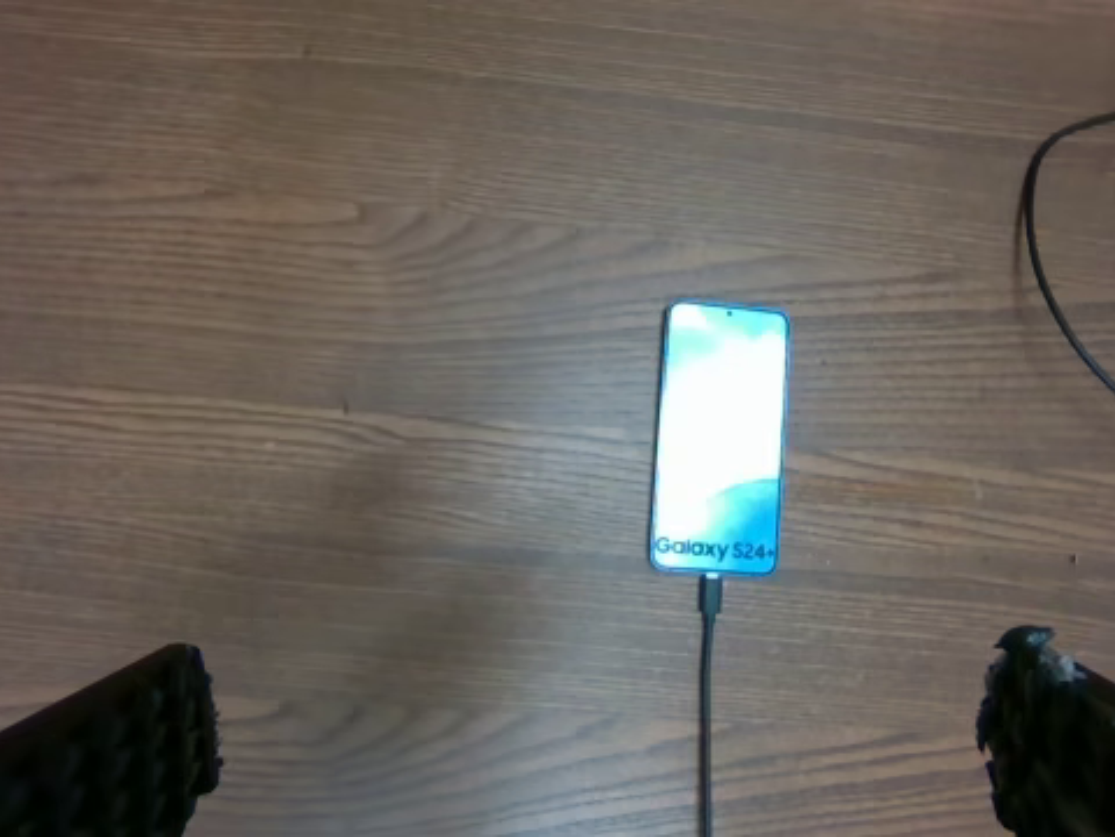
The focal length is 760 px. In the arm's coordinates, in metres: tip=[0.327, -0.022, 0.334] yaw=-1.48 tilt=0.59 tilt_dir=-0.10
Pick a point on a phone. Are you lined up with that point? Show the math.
Phone: pixel (723, 380)
Spot straight below the gripper: (501, 550)
Gap right in the picture ≈ 0.128 m
Gap up in the picture ≈ 0.100 m
Picture right, in the arm's axes = (cos(yaw), sin(yaw)) = (cos(-1.48), sin(-1.48)) = (0.091, -0.996)
Picture up, in the arm's axes = (-sin(yaw), cos(yaw)) = (0.996, 0.091)
Move = gap right × picture right + gap up × picture up = 0.128 × (0.091, -0.996) + 0.100 × (0.996, 0.091) = (0.111, -0.118) m
New position = tip + move = (0.327, -0.022) + (0.111, -0.118) = (0.438, -0.140) m
Distance to move = √(0.111² + (-0.118)²) = 0.162 m
Lined up (within 0.02 m)? 0.162 ≥ 0.02, so no
